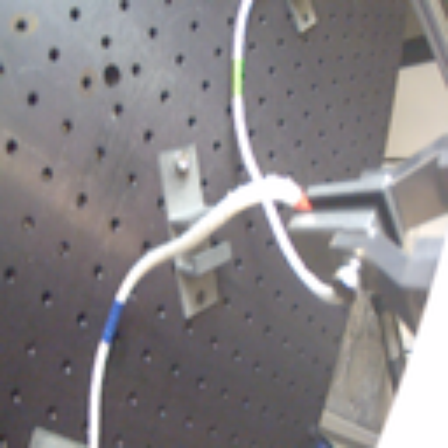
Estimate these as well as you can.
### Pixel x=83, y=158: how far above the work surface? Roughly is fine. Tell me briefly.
It's 0 inches up.

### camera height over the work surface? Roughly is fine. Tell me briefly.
It's 9 inches up.

